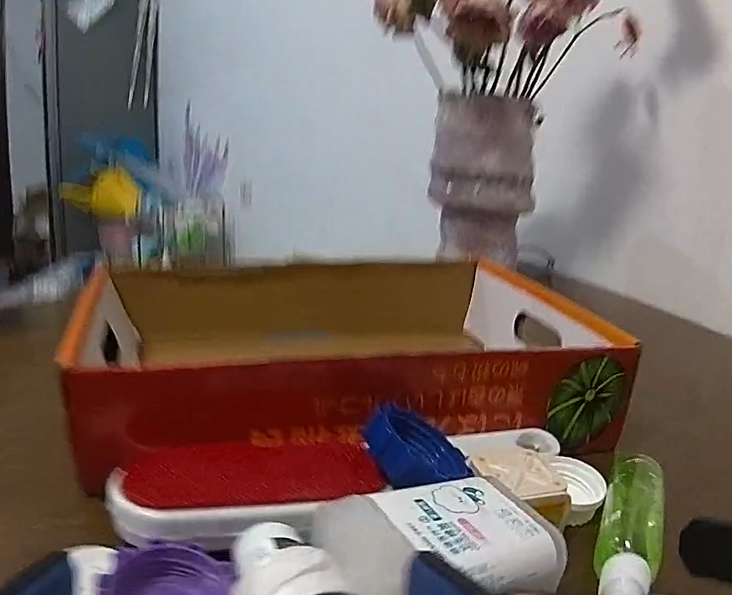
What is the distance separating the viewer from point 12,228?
4059mm

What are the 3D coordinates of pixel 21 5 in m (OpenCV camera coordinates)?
(-2.383, -2.309, 3.786)

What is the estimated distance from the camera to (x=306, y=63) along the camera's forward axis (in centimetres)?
159.8

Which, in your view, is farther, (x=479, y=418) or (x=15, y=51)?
(x=15, y=51)

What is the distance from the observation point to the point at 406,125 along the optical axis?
126.9 cm

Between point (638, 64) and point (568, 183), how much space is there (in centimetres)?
21.8

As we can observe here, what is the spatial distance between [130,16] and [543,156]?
2587 millimetres

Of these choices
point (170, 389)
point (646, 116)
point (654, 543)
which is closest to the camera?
point (654, 543)

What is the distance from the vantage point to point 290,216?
176.8 cm

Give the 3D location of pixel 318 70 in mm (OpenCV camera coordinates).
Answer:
(-102, -590, 1548)

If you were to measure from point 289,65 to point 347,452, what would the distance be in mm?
1581

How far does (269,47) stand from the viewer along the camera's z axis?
5.800 feet

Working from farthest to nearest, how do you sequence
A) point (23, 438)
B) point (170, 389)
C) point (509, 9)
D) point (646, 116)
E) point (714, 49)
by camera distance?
point (646, 116), point (714, 49), point (509, 9), point (23, 438), point (170, 389)

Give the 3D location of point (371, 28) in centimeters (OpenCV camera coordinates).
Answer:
(3.3, -60.7, 131.9)

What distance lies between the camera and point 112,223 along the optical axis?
8.542 feet

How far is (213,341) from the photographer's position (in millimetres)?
497

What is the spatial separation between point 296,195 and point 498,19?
123.1 centimetres

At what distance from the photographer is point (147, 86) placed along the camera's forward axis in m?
2.890

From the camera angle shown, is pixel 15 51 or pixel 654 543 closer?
pixel 654 543

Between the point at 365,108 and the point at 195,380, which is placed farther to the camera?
the point at 365,108

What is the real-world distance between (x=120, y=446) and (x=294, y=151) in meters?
1.521

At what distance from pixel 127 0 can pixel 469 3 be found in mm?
2793

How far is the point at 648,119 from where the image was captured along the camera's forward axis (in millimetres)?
756
